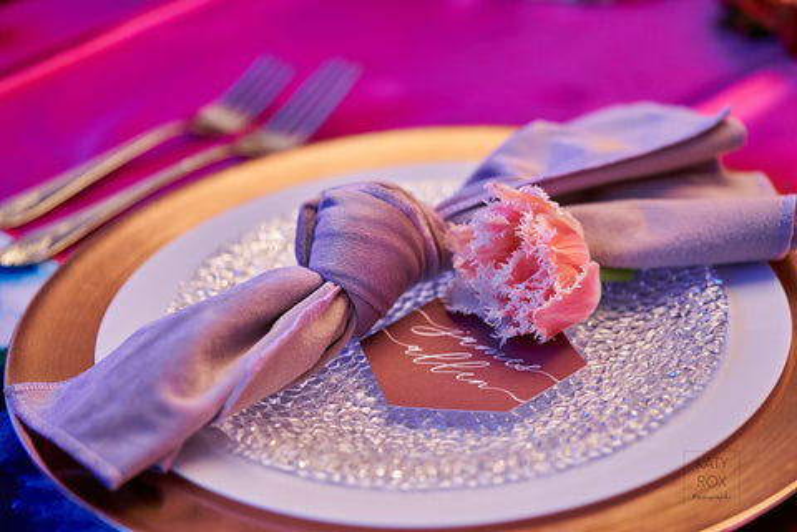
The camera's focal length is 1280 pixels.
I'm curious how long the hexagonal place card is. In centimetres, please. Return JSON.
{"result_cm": 8.5}
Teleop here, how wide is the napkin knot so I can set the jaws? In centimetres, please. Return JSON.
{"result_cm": 6.1}
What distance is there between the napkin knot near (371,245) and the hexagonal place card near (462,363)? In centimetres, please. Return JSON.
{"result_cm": 5.9}
